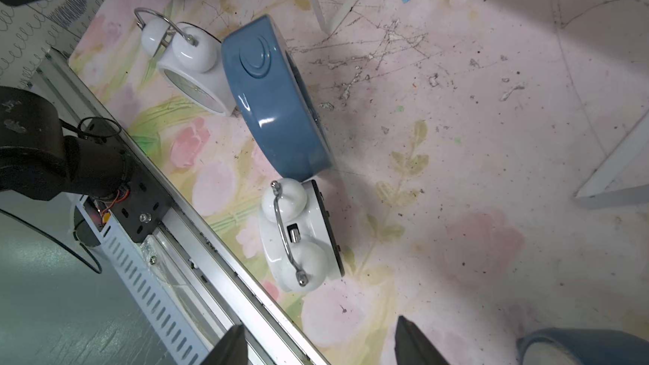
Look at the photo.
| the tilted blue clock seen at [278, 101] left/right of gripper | left |
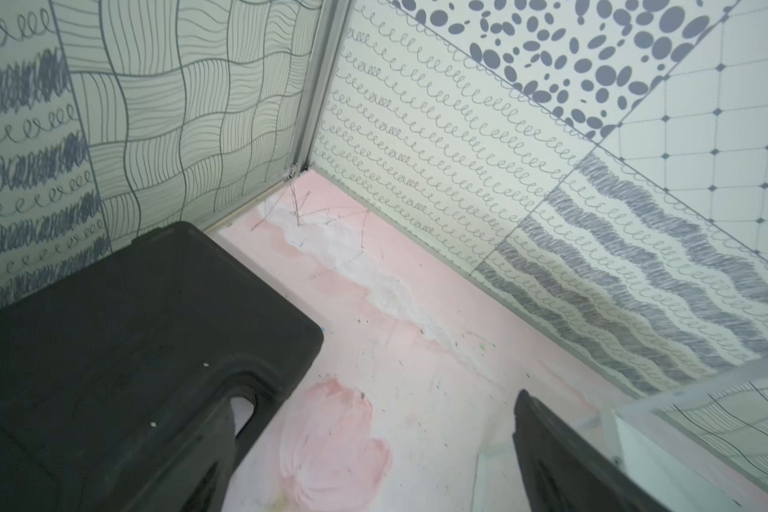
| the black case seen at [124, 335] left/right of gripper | left |
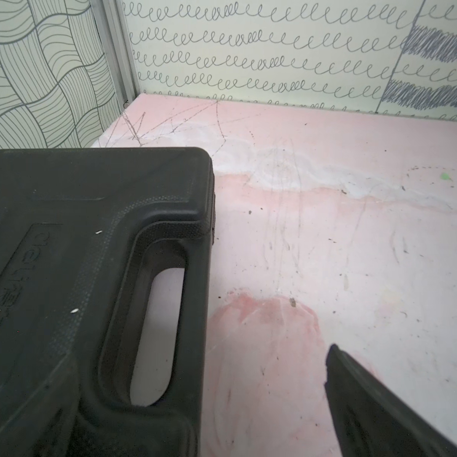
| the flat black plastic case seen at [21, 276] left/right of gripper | left |
